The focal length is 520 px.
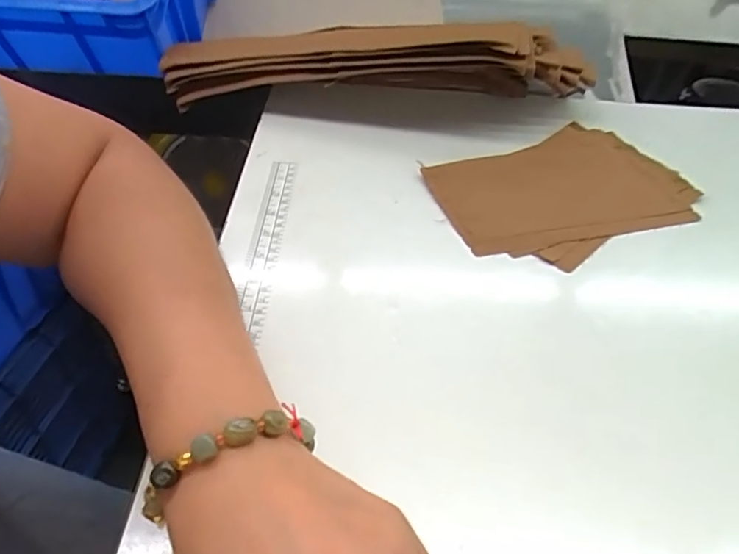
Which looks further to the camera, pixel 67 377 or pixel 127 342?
pixel 67 377

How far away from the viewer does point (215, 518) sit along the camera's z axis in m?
0.178

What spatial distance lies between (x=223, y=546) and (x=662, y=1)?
3.240 ft

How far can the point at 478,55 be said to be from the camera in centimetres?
47.3

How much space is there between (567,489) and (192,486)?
0.363 m

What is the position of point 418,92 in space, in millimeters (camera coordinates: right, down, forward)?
(54, -204, 577)

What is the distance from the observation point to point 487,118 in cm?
55.1

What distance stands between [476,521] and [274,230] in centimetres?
31.1

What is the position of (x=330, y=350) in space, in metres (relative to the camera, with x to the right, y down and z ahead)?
(-0.035, 0.066, 0.466)

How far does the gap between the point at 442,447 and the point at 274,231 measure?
0.798 ft

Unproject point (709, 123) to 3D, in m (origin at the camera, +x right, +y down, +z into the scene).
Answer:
(0.369, -0.167, 0.586)

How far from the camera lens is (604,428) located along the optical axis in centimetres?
43.5

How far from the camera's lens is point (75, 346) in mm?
812

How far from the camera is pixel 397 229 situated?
1.363ft

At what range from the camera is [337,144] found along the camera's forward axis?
0.480 meters

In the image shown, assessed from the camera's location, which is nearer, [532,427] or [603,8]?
[532,427]

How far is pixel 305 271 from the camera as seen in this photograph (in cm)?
44.1

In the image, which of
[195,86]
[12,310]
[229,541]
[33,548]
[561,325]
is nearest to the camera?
[229,541]

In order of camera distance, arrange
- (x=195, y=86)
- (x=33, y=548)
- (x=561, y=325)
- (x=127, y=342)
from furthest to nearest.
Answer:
(x=195, y=86) → (x=561, y=325) → (x=33, y=548) → (x=127, y=342)

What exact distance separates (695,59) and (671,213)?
592mm

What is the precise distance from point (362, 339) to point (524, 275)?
148 mm

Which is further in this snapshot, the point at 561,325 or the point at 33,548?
the point at 561,325

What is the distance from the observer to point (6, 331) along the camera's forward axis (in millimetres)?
661
